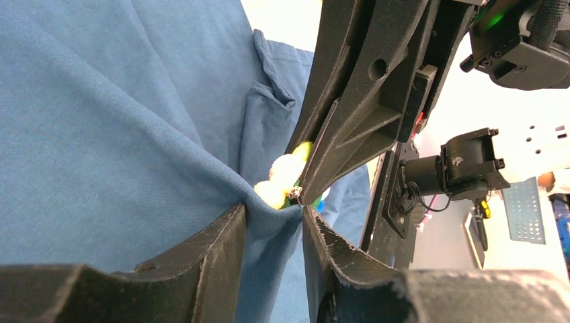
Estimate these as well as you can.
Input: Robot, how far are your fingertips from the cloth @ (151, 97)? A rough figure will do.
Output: Around 12 cm, I'd say.
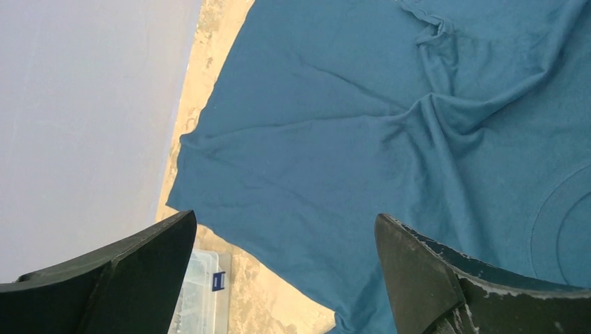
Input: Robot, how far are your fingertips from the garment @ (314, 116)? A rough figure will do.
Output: Around 30 cm, I'd say.
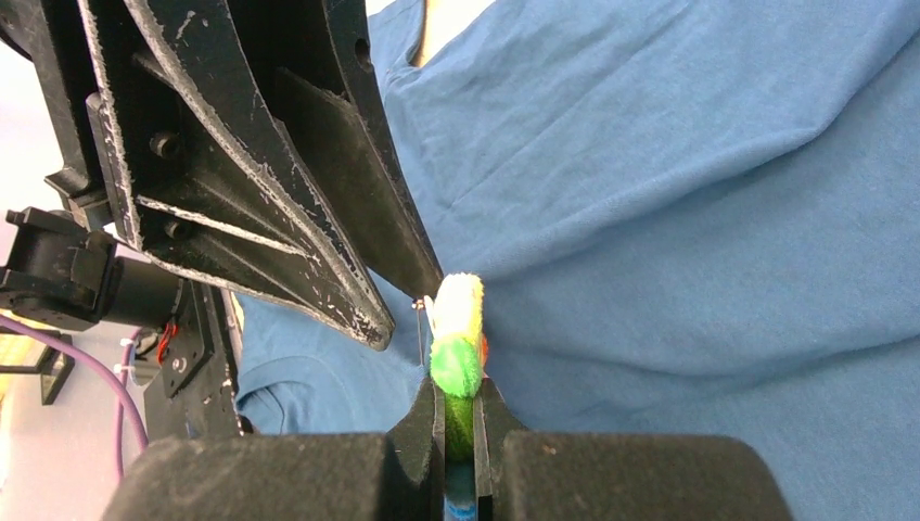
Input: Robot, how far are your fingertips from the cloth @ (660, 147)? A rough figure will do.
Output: Around 15 cm, I'd say.
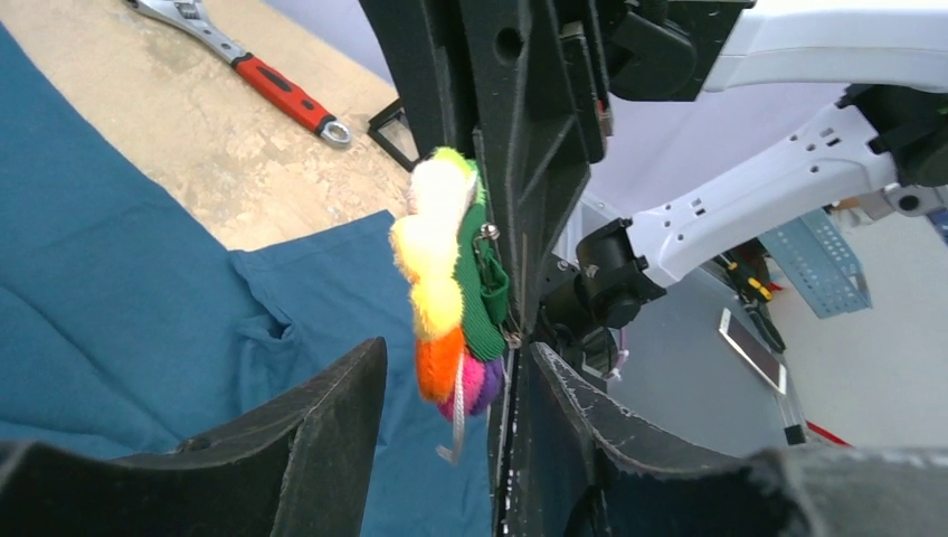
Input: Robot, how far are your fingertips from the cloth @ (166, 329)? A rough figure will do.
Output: Around 28 cm, I'd say.
